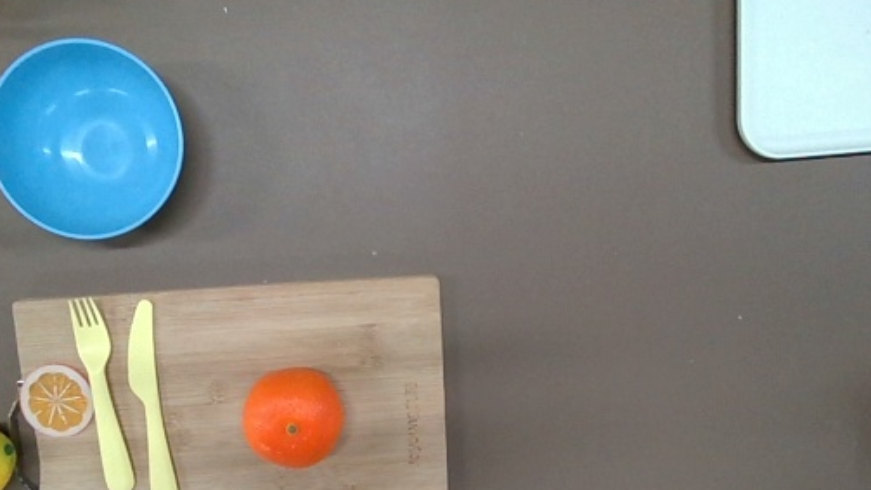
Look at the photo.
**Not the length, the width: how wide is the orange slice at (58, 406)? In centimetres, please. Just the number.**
5.5

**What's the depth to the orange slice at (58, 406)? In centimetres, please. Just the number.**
52.2

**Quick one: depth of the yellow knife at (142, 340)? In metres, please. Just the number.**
0.519

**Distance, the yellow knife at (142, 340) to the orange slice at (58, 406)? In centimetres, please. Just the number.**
8.5

